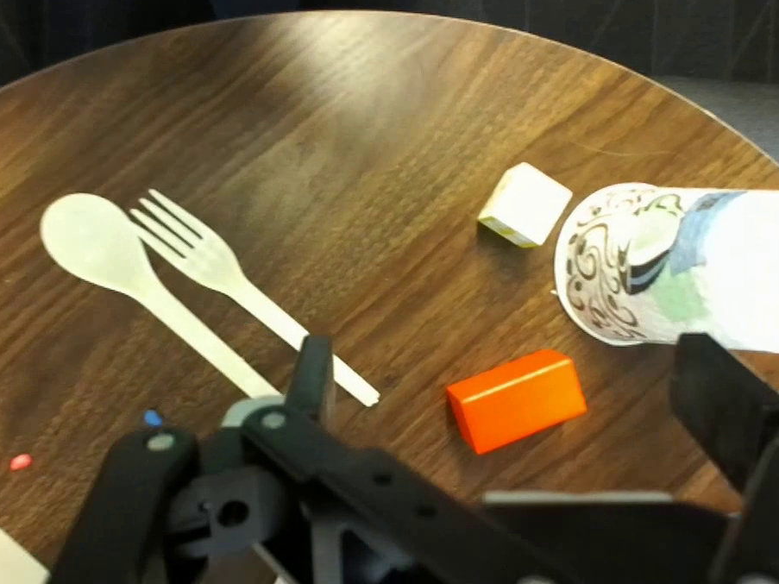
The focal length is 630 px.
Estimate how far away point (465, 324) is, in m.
0.331
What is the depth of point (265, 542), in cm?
11.5
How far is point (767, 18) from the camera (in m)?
1.237
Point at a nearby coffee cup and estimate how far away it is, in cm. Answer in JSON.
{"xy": [637, 264], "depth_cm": 27.5}
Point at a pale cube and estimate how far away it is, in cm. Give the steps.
Pixel: (526, 204)
Endpoints: (505, 238), (545, 173)
Size in the image = sqrt((545 - 505)^2 + (238 - 173)^2) = 76 px
True size ≈ 3.6 cm
Distance from the camera = focal length * true size / size in the image = 630 * 3.6 / 76 = 29.8 cm
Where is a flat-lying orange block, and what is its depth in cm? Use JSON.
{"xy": [516, 401], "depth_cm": 30.8}
